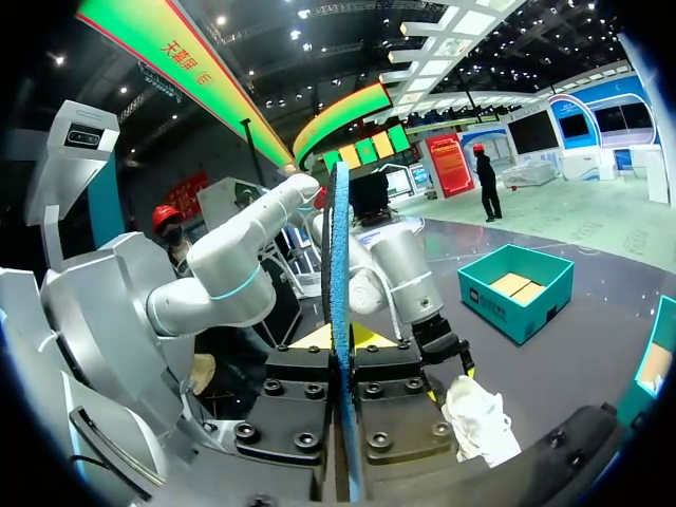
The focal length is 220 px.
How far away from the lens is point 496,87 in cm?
610.6

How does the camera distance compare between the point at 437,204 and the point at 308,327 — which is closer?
the point at 308,327

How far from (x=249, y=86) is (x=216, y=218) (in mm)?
4090

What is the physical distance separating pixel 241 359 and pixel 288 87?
288.37 inches

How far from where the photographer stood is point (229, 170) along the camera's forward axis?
6.501 metres

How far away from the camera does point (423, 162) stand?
25.124 feet

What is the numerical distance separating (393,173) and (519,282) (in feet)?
26.243

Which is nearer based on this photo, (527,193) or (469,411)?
(469,411)

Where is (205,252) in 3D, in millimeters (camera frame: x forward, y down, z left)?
(337, 17, 238)

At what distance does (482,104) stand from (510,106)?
1739 millimetres

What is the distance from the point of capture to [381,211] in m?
7.441

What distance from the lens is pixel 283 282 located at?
281.4cm

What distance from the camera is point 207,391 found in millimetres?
1435

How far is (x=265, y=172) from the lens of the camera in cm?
738.2

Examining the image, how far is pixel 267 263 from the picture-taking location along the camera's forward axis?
2.557 metres

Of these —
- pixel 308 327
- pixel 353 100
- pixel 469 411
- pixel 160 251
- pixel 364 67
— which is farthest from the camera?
pixel 353 100

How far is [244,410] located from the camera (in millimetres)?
1394

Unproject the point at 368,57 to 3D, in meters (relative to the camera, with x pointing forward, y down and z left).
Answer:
(5.119, -5.722, -0.785)

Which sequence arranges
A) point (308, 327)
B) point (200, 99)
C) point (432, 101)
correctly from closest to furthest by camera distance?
1. point (308, 327)
2. point (200, 99)
3. point (432, 101)

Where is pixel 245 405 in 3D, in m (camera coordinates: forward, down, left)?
(1.453, 1.429, 0.855)

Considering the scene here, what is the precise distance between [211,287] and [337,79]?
781.3cm

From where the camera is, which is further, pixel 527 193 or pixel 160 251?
pixel 527 193

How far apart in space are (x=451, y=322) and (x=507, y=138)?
9.302m
